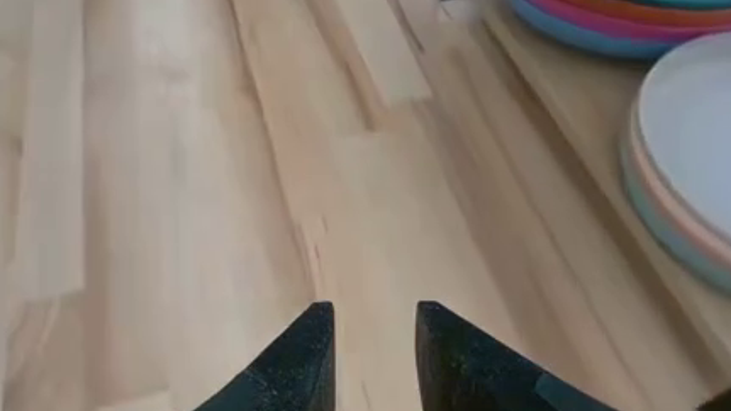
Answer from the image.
<question>What's the range from the camera to the spot at [367, 33], in m?</question>
<answer>Around 0.49 m.</answer>
<question>I wonder if the spot at [16, 21] is further away from the camera than the spot at [265, 121]. (Y/N)</question>
<answer>Y.</answer>
<question>Less than 0.9 m between the lens and the spot at [414, 150]? (Y/N)</question>
<answer>Y.</answer>
